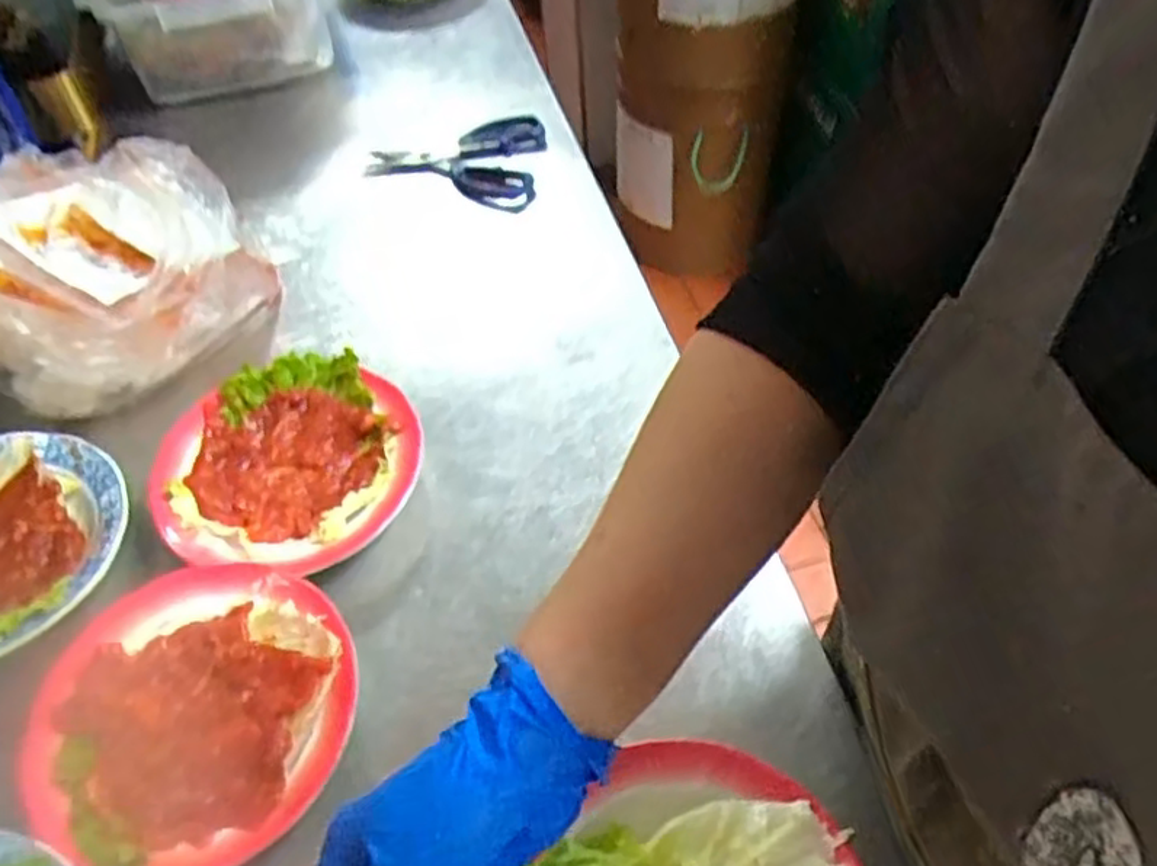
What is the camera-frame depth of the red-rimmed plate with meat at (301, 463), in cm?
58.4
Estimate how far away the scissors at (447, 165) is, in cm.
81.8
